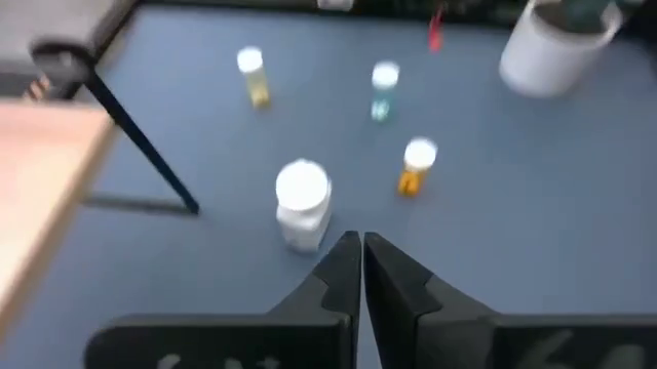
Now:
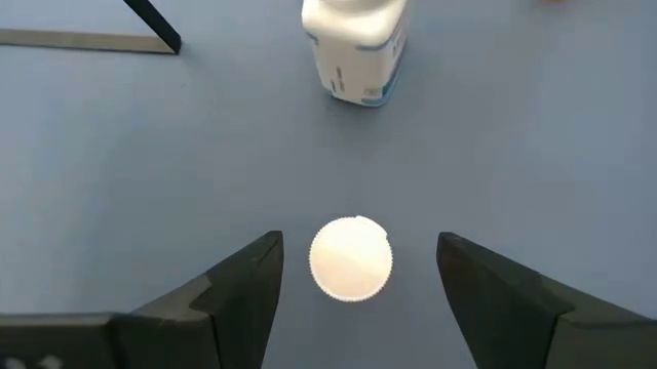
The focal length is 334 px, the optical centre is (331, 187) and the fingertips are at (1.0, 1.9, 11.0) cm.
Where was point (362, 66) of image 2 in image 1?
[307, 238]
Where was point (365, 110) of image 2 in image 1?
[310, 255]
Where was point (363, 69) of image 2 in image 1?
[307, 239]
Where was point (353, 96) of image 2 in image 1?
[303, 250]
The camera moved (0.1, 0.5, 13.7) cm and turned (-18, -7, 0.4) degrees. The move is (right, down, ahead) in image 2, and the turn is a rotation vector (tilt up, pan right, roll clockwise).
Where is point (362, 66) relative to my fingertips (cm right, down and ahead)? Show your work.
In image 1: (307, 238)
Lens distortion: small
Corrected for the turn = (307, 238) rotated by (18, 7, -0.4) degrees = (348, 132)
Disparity in y = 132 − 66 = 66 px
Pixels from centre = 132 − 187 = -55 px
Depth = (focal length × move down − pixels from centre × move ahead) / disparity = (334 × 0.5 − (-55) × 13.7) / 66 = (167 − (-753.5)) / 66 = 920.5 / 66 = 13.9 cm
Right of the camera = (x − centre x) × depth / focal length = (362 − 331) × 13.9 / 334 = 1.3 cm
Down from the camera = (y − centre y) × depth / focal length = (66 − 187) × 13.9 / 334 = -5.0 cm
Offset = (right, down, depth) − fingertips = (1.3, -5.0, 13.9) − (1.0, 1.9, 11.0) = (0.3, -6.9, 2.9) cm
If I closed now, would that point be between the fingertips? no
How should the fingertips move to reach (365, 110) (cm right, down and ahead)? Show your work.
In image 1: (310, 255)
Lens distortion: small
Corrected for the turn = (310, 255) rotated by (18, 7, -0.4) degrees = (351, 149)
Disparity in y = 149 − 110 = 39 px
Pixels from centre = 149 − 187 = -38 px
Depth = (focal length × move down − pixels from centre × move ahead) / disparity = (334 × 0.5 − (-38) × 13.7) / 39 = (167 − (-520.6)) / 39 = 687.6 / 39 = 17.6 cm
Right of the camera = (x − centre x) × depth / focal length = (365 − 331) × 17.6 / 334 = 1.8 cm
Down from the camera = (y − centre y) × depth / focal length = (110 − 187) × 17.6 / 334 = -4.1 cm
Offset = (right, down, depth) − fingertips = (1.8, -4.1, 17.6) − (1.0, 1.9, 11.0) = (0.8, -6.0, 6.6) cm
If I closed now, would that point be between the fingertips? no
